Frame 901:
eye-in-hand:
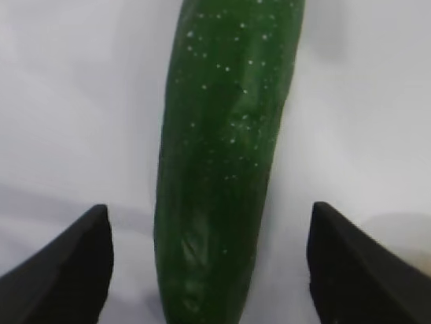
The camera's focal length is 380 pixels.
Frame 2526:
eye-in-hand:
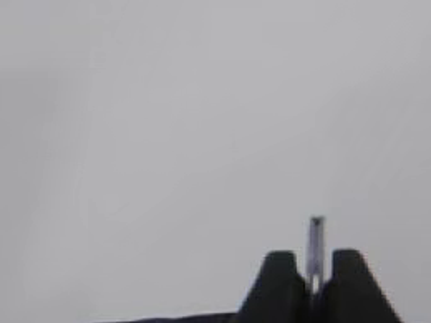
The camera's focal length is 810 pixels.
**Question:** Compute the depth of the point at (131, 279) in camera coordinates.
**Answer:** About 0.404 m

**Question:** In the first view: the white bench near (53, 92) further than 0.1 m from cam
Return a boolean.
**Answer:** True

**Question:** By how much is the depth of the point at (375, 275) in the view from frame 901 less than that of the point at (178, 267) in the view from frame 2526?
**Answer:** 0.320 m

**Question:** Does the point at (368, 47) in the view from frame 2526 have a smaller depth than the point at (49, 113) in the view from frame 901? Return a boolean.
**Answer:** False

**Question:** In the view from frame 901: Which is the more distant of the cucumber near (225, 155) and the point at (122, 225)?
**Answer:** The point at (122, 225)

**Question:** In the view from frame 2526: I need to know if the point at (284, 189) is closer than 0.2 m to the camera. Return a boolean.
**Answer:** False

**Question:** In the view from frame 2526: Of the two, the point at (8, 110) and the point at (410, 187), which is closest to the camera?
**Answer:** The point at (410, 187)

